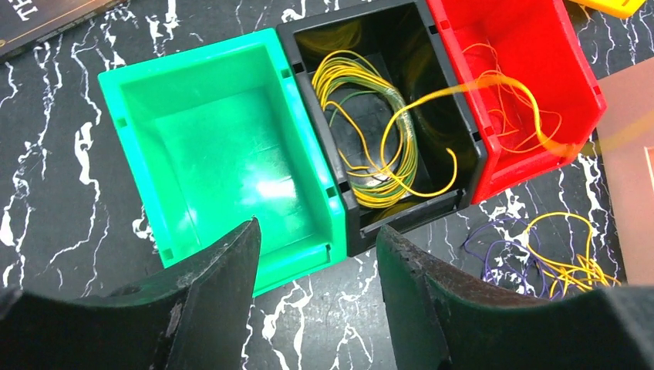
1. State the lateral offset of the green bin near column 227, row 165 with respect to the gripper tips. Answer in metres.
Left 0.080 m.
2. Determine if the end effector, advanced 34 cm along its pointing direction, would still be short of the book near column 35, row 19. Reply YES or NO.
NO.
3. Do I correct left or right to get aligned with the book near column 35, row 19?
Left.
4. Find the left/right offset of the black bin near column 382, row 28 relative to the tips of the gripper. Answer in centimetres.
Right 5.4 cm.
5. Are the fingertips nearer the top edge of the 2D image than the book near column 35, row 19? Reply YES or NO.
NO.
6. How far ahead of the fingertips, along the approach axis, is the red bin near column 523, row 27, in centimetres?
23.1 cm.
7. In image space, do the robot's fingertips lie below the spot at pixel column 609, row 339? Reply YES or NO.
NO.
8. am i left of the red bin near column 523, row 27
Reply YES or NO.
YES.
